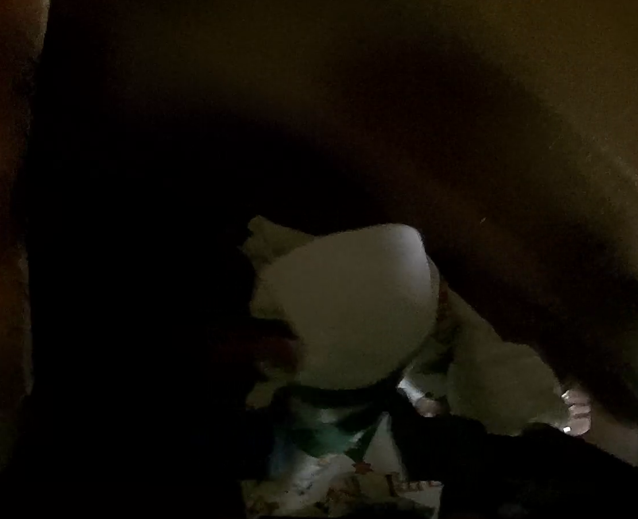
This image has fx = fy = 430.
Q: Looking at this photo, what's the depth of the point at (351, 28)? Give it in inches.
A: 4.7
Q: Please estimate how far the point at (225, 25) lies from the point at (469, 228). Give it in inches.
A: 4.3
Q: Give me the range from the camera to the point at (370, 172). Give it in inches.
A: 5.5
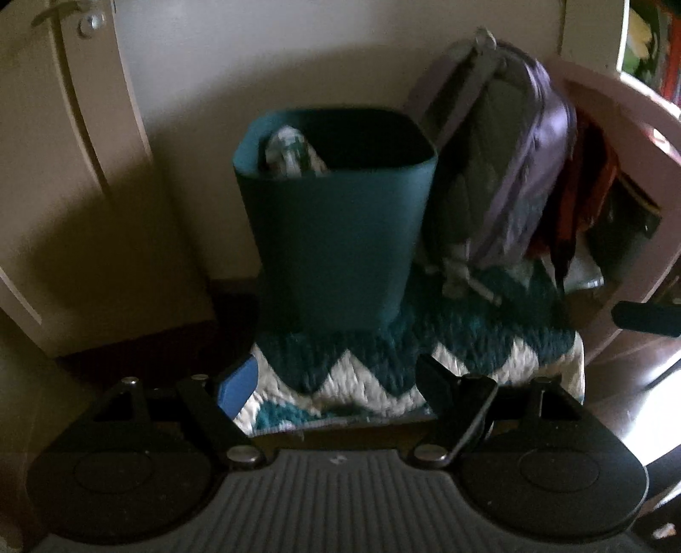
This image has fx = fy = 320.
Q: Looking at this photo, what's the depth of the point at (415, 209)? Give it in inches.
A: 12.6
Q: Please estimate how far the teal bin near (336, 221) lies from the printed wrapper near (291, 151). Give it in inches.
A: 6.2
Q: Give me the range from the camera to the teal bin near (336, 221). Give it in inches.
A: 12.3
